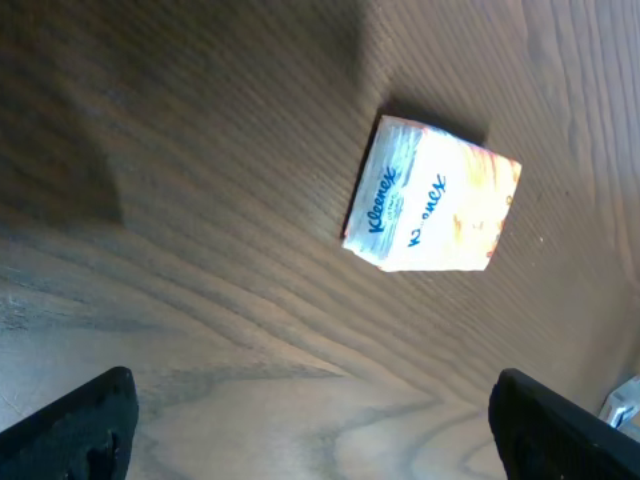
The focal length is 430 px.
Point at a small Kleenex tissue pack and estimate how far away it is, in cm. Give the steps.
Location: (436, 186)
Edge pixels: (410, 270), (453, 137)
Apparent size = √((453 - 410)² + (270 - 137)²) = 140 px
Actual size ≈ 5.1 cm
Distance = focal length × actual size / apparent size = 430 × 5.1 / 140 = 15.7 cm
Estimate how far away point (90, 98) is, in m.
0.107
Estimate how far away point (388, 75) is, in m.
0.162
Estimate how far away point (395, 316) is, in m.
0.220
